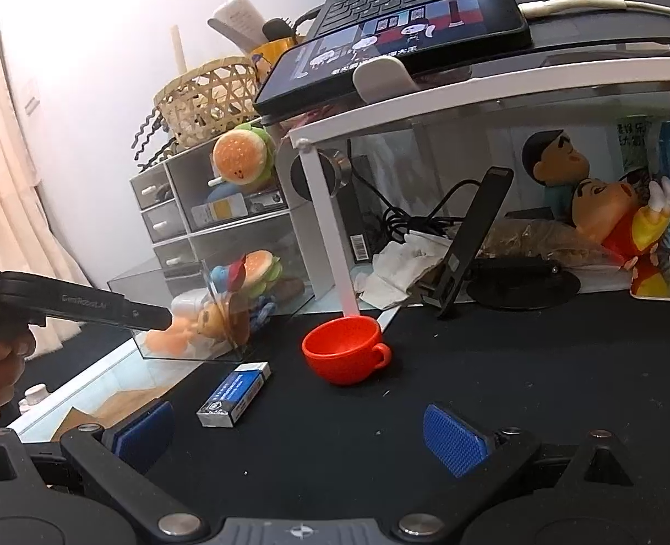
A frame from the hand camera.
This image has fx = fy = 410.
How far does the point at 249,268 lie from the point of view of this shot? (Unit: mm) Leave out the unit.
350

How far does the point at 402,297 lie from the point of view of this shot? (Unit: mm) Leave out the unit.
328

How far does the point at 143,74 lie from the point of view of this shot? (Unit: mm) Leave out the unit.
591

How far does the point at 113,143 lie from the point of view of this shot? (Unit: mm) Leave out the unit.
684

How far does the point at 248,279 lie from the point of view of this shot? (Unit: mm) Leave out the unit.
340

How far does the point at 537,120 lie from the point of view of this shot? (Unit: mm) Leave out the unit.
392

